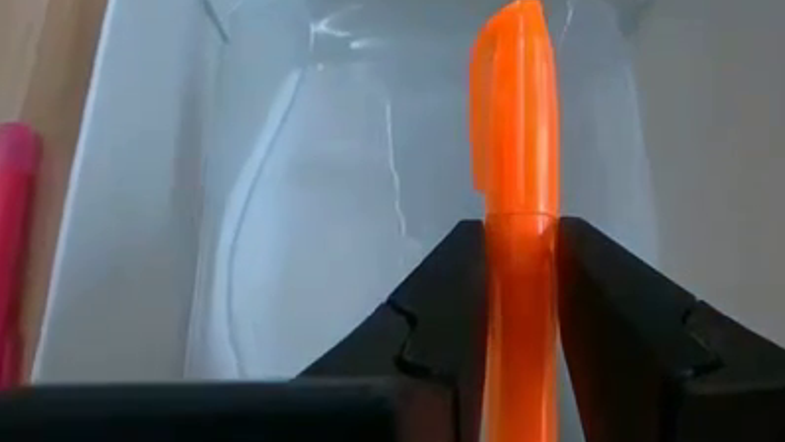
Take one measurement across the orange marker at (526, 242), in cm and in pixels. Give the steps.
Actual size: about 1.1 cm
Opposite edges: (486, 242), (557, 242)
Size in the image = 557 - 486 = 71 px
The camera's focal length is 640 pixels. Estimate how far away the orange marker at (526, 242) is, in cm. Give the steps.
Distance from the camera = focal length * actual size / size in the image = 640 * 1.1 / 71 = 9.9 cm
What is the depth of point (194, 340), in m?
0.156
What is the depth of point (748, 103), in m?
0.147
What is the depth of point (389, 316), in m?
0.071
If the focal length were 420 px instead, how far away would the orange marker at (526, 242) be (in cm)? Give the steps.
Distance from the camera = focal length * actual size / size in the image = 420 * 1.1 / 71 = 6.5 cm
